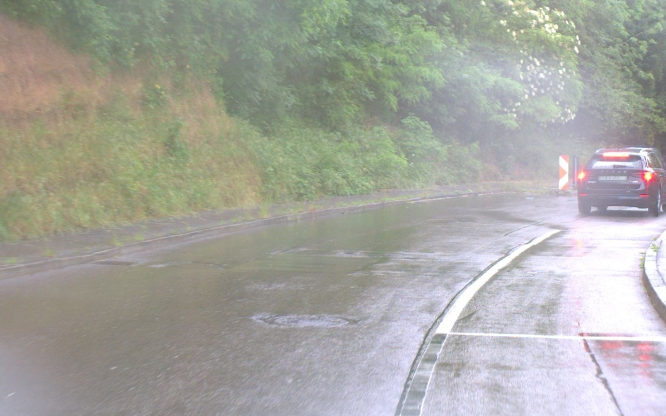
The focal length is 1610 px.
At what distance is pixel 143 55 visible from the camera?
29.5 meters

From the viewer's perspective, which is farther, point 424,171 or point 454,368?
point 424,171

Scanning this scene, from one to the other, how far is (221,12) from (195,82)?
2.01m

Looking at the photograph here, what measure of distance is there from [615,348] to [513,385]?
2515mm

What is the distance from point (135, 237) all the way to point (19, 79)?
3688 mm

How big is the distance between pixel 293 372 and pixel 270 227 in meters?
17.7

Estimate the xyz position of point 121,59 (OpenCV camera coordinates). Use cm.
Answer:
(-361, -252, 2745)

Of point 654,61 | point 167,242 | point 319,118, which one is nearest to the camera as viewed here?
point 167,242

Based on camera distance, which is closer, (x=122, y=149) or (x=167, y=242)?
(x=167, y=242)

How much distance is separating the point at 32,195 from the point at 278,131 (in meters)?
16.9

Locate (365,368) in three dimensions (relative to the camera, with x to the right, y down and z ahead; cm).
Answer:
(23, 110, 1114)

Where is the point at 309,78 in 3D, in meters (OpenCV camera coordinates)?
(-0.61, -3.33, 41.38)

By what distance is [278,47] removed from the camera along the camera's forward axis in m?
35.2

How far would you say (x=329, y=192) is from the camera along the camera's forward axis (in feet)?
123

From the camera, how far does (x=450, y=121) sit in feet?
159

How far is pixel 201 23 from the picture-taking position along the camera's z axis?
32.7m

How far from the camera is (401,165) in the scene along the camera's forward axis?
41538mm

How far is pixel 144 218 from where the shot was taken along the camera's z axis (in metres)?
26.8

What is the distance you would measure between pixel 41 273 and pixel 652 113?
164 feet

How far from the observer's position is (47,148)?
77.2ft

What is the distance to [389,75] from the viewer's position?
45.6m

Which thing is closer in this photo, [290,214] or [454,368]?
[454,368]

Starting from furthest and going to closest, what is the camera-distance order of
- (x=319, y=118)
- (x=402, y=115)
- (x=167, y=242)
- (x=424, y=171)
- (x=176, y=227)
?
(x=402, y=115), (x=424, y=171), (x=319, y=118), (x=176, y=227), (x=167, y=242)
